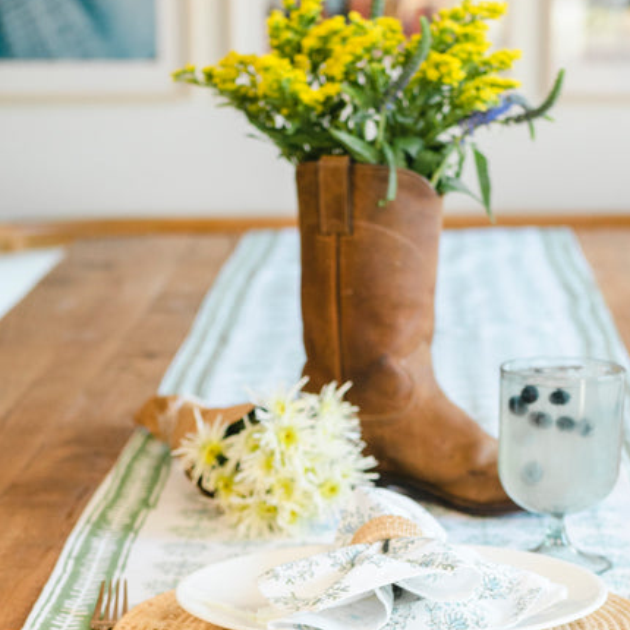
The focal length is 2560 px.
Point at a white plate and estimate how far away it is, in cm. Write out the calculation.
Pixel: (246, 604)
Edges: (180, 604), (604, 599)
Span in the image = sqrt((604 - 180)^2 + (604 - 599)^2) = 424 px
Actual span: about 28.6 cm
Distance from the camera = focal length * actual span / span in the image = 2560 * 28.6 / 424 = 172.7 cm
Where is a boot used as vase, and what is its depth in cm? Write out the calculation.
Pixel: (388, 328)
Edges: (328, 157), (454, 509)
Span in the image = sqrt((454 - 328)^2 + (509 - 157)^2) = 374 px
Actual span: about 30.2 cm
Distance from the camera = focal length * actual span / span in the image = 2560 * 30.2 / 374 = 206.7 cm
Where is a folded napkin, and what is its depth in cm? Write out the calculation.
Pixel: (400, 591)
Edges: (261, 591), (564, 594)
Span in the image = sqrt((564 - 261)^2 + (594 - 591)^2) = 303 px
Actual span: about 19.8 cm
Distance from the camera = focal length * actual span / span in the image = 2560 * 19.8 / 303 = 167.3 cm
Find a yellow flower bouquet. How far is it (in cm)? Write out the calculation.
Pixel: (375, 84)
Edges: (176, 72), (550, 106)
Span in the image = sqrt((550 - 176)^2 + (106 - 72)^2) = 376 px
Actual span: about 29.5 cm
Distance from the camera = focal length * actual span / span in the image = 2560 * 29.5 / 376 = 200.9 cm
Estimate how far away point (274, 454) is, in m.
1.96
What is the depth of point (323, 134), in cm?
203.8
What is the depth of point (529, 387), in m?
1.90
